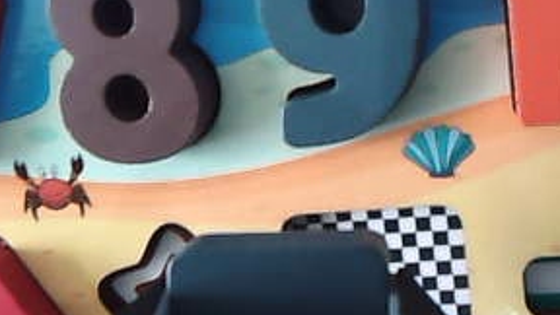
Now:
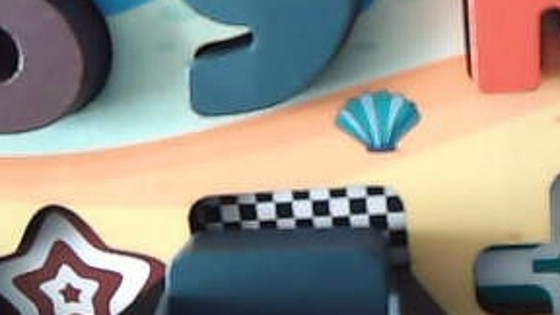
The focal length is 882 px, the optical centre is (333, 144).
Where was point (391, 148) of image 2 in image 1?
[450, 174]
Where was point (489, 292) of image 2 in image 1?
[537, 299]
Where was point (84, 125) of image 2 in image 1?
[198, 156]
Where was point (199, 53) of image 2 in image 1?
[291, 96]
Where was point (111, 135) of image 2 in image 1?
[219, 164]
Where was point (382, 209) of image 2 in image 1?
[443, 226]
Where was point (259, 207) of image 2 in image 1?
[340, 225]
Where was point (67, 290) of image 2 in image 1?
hidden
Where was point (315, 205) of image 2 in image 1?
[387, 223]
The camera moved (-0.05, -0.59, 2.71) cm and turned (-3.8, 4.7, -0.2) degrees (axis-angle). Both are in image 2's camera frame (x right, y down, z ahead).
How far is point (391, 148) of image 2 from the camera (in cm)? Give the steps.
Match in image 1: (450, 174)
Lens distortion: small
With the camera's turn undone = (450, 174) rotated by (3.8, -4.7, 0.2) degrees = (377, 116)
Parallax in y = 116 − 148 = -32 px
Pixels from centre = 116 − 144 = -28 px
Depth = (focal length × move down − pixels from centre × move ahead) ÷ parallax = (882 × (-0.59) − (-28) × 2.71) ÷ (-32) = (-520.38 − (-75.88)) ÷ (-32) = -444.5 ÷ (-32) = 13.9 cm
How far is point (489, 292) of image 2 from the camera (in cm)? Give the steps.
Match in image 1: (537, 299)
Lens distortion: small
With the camera's turn undone = (537, 299) rotated by (3.8, -4.7, 0.2) degrees = (460, 238)
Parallax in y = 238 − 292 = -54 px
Pixels from centre = 238 − 144 = 94 px
Depth = (focal length × move down − pixels from centre × move ahead) ÷ parallax = (882 × (-0.59) − 94 × 2.71) ÷ (-54) = (-520.38 − 254.74) ÷ (-54) = -775.12 ÷ (-54) = 14.4 cm
